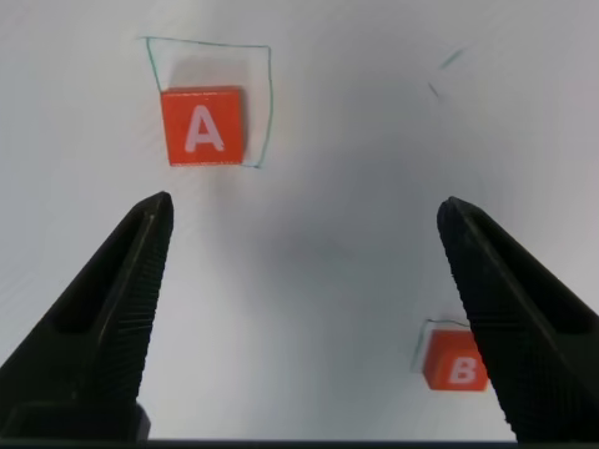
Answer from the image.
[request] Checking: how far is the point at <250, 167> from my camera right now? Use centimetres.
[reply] approx. 17.7 cm
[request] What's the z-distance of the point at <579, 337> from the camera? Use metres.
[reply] approx. 0.080 m
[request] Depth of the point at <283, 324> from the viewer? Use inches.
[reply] approx. 8.4 in
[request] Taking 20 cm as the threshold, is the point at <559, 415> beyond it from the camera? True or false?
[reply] false
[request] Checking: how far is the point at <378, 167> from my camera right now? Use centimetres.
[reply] approx. 18.2 cm
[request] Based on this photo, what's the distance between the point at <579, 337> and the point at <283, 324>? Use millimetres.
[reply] approx. 150 mm
